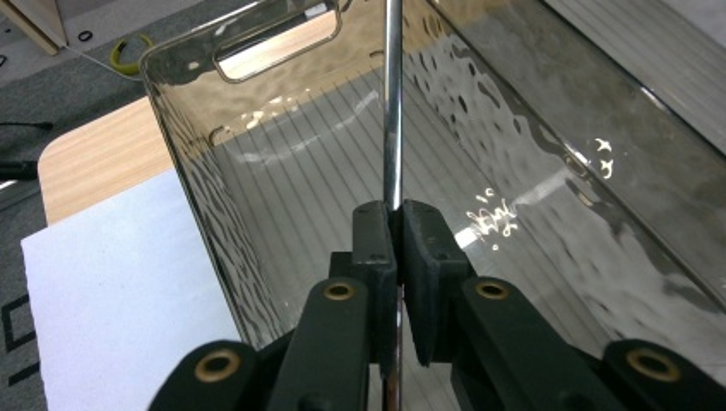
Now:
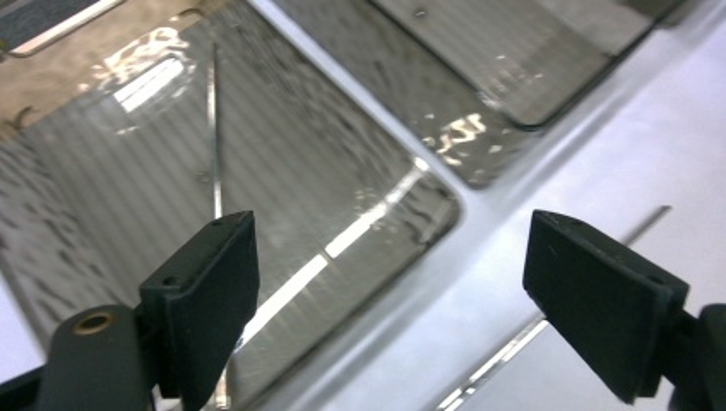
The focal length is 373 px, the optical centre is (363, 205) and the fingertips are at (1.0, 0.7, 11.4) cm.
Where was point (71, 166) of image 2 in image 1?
[250, 190]
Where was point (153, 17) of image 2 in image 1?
[347, 56]
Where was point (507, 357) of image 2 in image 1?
out of view
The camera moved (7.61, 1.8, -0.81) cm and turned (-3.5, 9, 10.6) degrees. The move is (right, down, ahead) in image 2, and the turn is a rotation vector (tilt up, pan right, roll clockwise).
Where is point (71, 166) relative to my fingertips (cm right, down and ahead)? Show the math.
In image 1: (250, 190)
Lens distortion: small
Without the rotation = (250, 190) rotated by (3.5, -9, -10.6) degrees = (179, 194)
Shift in x = 179 - 71 = 108 px
Pixels from centre = 179 - 363 = -184 px
Depth = (focal length * move right - pixels from centre * move ahead) / shift = (373 * 7.61 - (-184) * (-0.81)) / 108 = (2838.53 - 149.04) / 108 = 2689.49 / 108 = 24.9 cm
Right of the camera ~ -19.7 cm
Down from the camera ~ -2.6 cm
From the fingertips = (right, down, depth) - fingertips = (-19.7, -2.6, 24.9) - (1.0, 0.7, 11.4) = (-20.7, -3.3, 13.5) cm
Between the fingers? no
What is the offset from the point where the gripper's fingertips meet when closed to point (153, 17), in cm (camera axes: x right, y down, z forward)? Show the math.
In image 1: (347, 56)
Lens distortion: small
Without the rotation = (347, 56) rotated by (3.5, -9, -10.6) degrees = (255, 36)
Shift in x = 255 - 153 = 102 px
Pixels from centre = 255 - 363 = -108 px
Depth = (focal length * move right - pixels from centre * move ahead) / shift = (373 * 7.61 - (-108) * (-0.81)) / 102 = (2838.53 - 87.48) / 102 = 2751.05 / 102 = 27.0 cm
Right of the camera ~ -15.4 cm
Down from the camera ~ -13.8 cm
From the fingertips = (right, down, depth) - fingertips = (-15.4, -13.8, 27.0) - (1.0, 0.7, 11.4) = (-16.4, -14.5, 15.6) cm
Between the fingers? no
